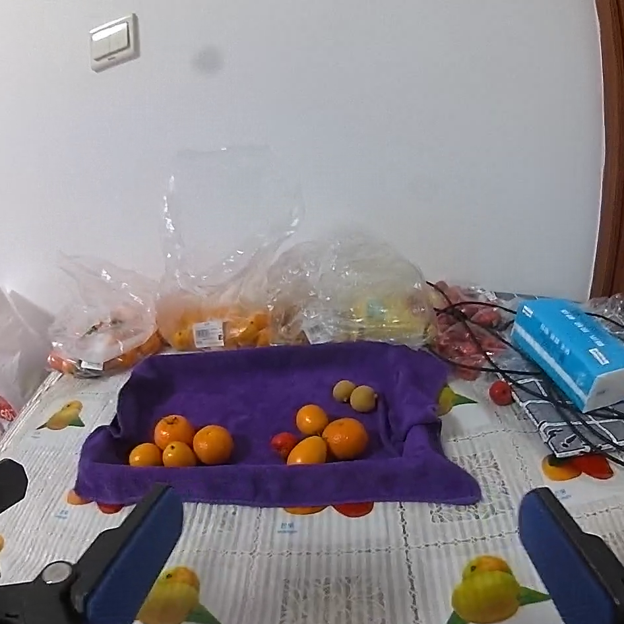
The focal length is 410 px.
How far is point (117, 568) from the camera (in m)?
0.069
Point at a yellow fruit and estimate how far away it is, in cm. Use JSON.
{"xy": [488, 595], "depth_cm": 25.7}
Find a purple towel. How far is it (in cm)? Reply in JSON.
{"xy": [253, 393], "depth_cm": 48.1}
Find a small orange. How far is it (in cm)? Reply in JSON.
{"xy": [213, 444], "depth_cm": 37.0}
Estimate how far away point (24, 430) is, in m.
0.432
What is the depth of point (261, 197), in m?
0.446
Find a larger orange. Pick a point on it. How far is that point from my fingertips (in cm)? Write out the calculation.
Where the fingertips would meet: pixel (355, 485), depth ≈ 12.9 cm
Larger orange: pixel (345, 438), depth ≈ 36.8 cm
Ahead = object depth - fingertip depth = 36.8 - 12.9 = 23.9 cm
Right of the fingertips ≈ -0.7 cm
Down from the fingertips ≈ 2.2 cm
Total distance = √(ahead² + right² + down²) = √(23.9² + (-0.7)² + 2.2²) = 24.0 cm
